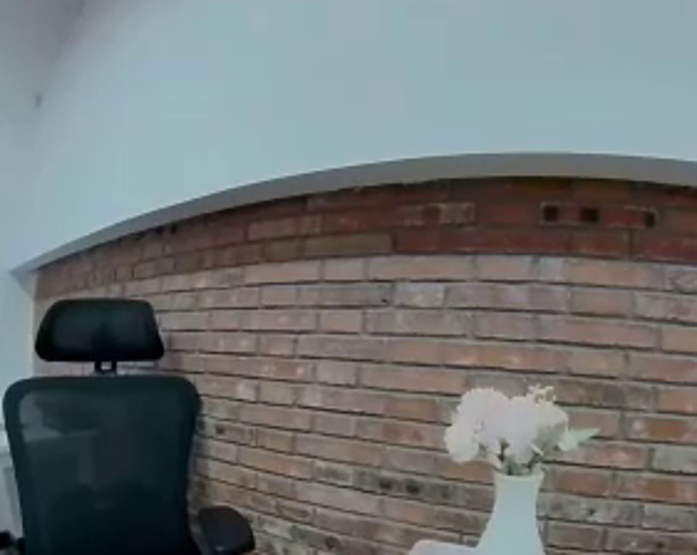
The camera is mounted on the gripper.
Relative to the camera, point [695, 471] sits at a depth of 43.3 centimeters.
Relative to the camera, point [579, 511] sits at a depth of 52.4 centimeters.
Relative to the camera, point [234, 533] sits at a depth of 60.8 centimeters.
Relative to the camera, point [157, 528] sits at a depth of 84.4 centimeters.
